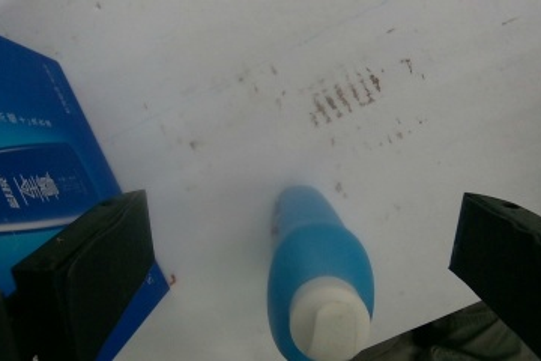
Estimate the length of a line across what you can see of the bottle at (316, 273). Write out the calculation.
True size ≈ 4.8 cm
Edges: (269, 273), (371, 273)
Apparent size = 371 - 269 = 102 px
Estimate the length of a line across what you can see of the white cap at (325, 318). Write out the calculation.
True size ≈ 3.1 cm
Edges: (290, 318), (368, 318)
Apparent size = 368 - 290 = 78 px
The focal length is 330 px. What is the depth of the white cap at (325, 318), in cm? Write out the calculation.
Distance from the camera = focal length · true size / apparent size = 330 · 3.1 / 78 = 13.1 cm
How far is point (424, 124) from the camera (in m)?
0.307
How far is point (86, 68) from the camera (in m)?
0.309
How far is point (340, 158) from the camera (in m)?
0.312
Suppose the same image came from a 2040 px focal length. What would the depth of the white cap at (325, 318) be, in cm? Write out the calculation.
Distance from the camera = focal length · true size / apparent size = 2040 · 3.1 / 78 = 81.1 cm
